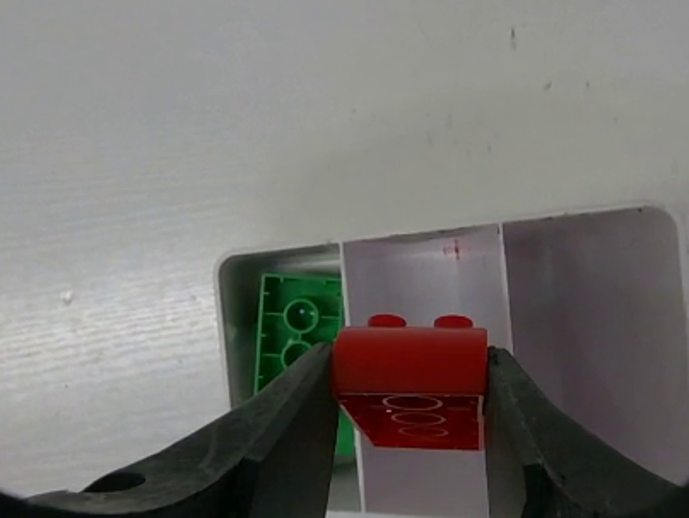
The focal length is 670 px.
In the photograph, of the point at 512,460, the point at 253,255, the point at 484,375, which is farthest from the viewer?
the point at 253,255

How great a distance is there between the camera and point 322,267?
26.0 cm

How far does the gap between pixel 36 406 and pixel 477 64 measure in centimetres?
25.8

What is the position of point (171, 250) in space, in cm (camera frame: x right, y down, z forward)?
(-7.8, -0.4, 32.1)

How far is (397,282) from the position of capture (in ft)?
1.028

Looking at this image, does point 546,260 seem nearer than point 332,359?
No

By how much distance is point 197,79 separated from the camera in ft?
1.064

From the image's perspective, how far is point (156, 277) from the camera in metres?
0.321

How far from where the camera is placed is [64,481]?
1.044 feet

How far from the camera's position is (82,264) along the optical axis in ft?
1.057

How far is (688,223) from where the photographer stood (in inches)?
7.08

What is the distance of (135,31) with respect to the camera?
0.326 m

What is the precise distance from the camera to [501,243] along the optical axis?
203 millimetres

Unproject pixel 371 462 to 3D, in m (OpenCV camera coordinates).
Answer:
(0.010, 0.069, 0.228)

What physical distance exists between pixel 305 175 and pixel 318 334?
89 millimetres

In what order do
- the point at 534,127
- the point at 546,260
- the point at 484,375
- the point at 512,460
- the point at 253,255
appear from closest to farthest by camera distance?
1. the point at 512,460
2. the point at 484,375
3. the point at 546,260
4. the point at 253,255
5. the point at 534,127

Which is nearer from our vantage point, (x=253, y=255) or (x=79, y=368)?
(x=253, y=255)

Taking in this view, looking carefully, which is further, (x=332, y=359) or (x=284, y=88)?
(x=284, y=88)

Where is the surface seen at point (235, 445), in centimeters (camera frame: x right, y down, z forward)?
(-1.4, 2.5, 9.2)

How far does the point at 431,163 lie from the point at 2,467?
23.9 cm

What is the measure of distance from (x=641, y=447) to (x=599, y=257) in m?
0.063

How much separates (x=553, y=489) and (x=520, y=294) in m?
0.139

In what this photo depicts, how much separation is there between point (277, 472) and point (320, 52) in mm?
262
